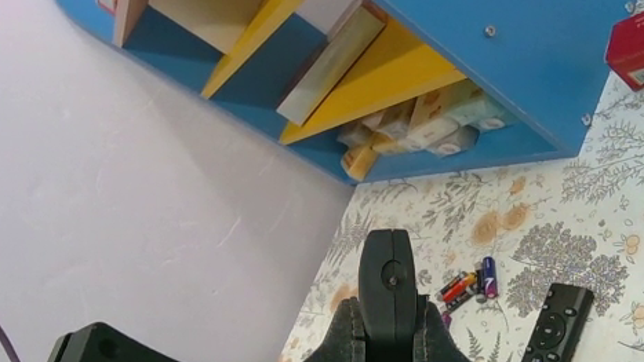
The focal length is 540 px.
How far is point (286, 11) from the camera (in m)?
0.470
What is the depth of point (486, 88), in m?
0.450
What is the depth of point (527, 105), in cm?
46.2
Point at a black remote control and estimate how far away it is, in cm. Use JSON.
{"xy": [553, 342], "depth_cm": 40.3}
